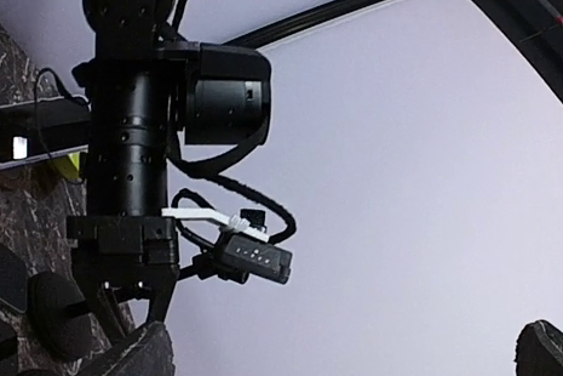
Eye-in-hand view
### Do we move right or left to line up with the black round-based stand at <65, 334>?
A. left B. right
A

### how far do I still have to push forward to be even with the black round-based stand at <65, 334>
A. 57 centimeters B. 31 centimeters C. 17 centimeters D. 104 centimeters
C

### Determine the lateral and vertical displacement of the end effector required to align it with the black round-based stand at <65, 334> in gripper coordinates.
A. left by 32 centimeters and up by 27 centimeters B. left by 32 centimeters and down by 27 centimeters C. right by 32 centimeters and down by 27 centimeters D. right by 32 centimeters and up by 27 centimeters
B

